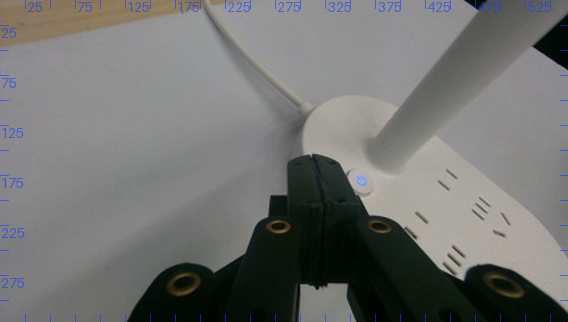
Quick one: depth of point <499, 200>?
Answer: 17.6 cm
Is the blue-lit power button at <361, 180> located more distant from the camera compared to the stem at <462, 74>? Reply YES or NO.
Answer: YES
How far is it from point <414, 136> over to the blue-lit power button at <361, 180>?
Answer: 3.5 cm
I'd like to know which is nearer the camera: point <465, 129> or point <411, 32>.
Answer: point <465, 129>
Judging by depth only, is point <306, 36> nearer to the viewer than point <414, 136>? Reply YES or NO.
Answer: NO
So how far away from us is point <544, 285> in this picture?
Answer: 14.9 cm
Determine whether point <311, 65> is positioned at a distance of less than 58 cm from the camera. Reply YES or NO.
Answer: YES
